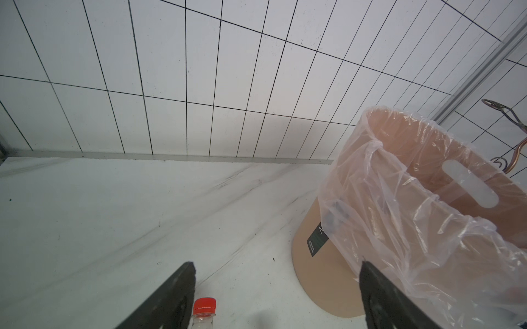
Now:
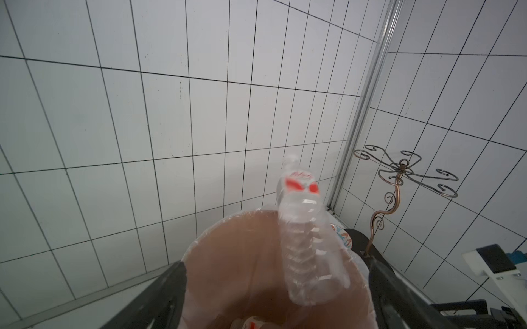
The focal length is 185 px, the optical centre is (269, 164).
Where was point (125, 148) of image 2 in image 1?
[272, 20]
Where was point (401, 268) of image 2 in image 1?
hidden
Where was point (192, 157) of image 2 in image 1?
[316, 56]
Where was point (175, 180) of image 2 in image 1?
[292, 77]
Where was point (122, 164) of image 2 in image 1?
[262, 38]
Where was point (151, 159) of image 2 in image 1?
[285, 44]
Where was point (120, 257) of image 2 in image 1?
[224, 136]
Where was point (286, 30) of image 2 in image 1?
out of view
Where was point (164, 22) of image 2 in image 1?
out of view
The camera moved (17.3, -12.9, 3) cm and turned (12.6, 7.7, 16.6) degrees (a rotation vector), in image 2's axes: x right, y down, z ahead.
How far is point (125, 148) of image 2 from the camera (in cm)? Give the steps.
Same point in image 1: (272, 20)
Lens distortion: small, but non-square pixels can throw off triangulation
Estimated depth ≈ 35.6 cm
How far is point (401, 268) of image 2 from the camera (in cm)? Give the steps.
Same point in image 1: hidden, so can't triangulate
Estimated depth ≈ 62.8 cm
